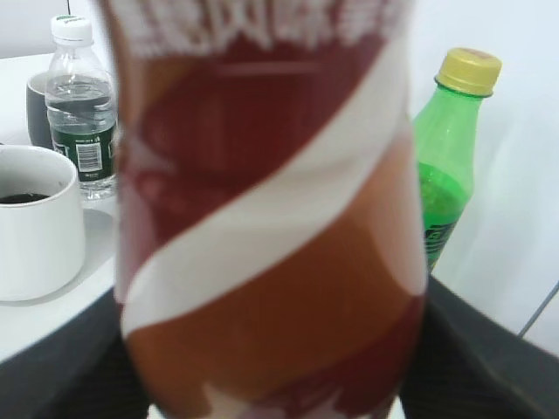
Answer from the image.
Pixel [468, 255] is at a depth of 14.2 inches.
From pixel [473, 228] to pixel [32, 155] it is 14.9 inches.
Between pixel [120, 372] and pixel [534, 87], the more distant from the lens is pixel [534, 87].
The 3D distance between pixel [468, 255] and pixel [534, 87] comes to 5.7 inches.
